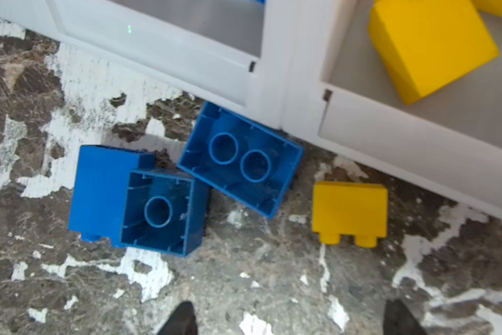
**Question:** Would light from a torch held at the yellow brick near (349, 207) have to travel left or right across the picture to reach the small square blue brick near (107, 165)?
**Answer:** left

**Question:** Exchanging the small square blue brick near (107, 165) with the yellow brick near (349, 207), does the yellow brick near (349, 207) travel toward the image's right or left side?
**Answer:** left

